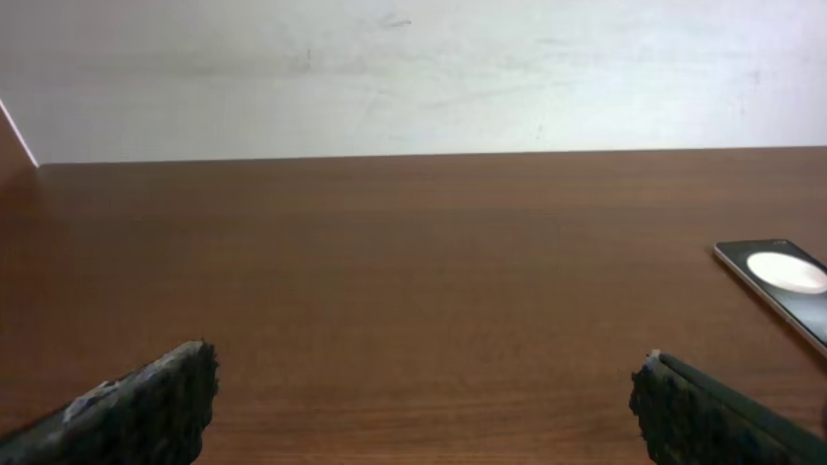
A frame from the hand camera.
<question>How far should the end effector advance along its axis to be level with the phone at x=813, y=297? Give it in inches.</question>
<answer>8.3</answer>
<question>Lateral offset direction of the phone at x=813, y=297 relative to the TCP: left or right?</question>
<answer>right</answer>
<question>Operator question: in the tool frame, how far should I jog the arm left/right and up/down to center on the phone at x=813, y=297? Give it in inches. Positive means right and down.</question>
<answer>[11.4, 5.4]</answer>
